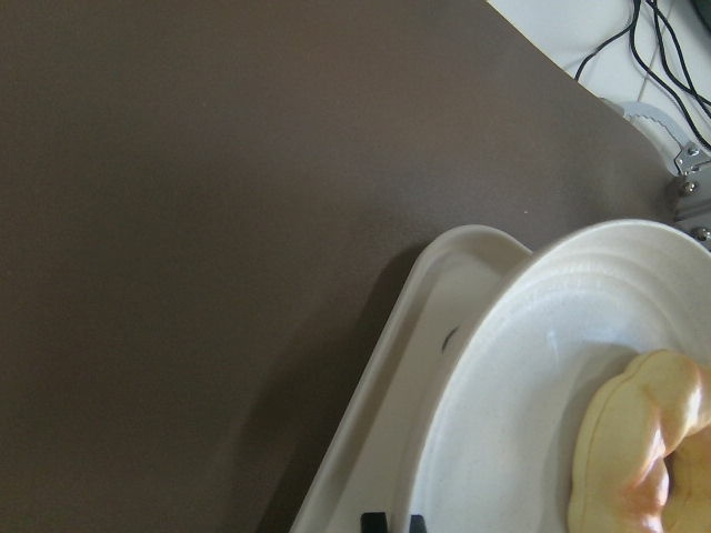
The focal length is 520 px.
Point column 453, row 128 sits 239 mm from the camera.
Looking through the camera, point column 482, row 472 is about 180 mm away.
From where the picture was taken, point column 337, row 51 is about 220 mm away.
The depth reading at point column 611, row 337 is 211 mm.
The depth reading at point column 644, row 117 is 440 mm.
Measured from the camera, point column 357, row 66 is 223 mm away.
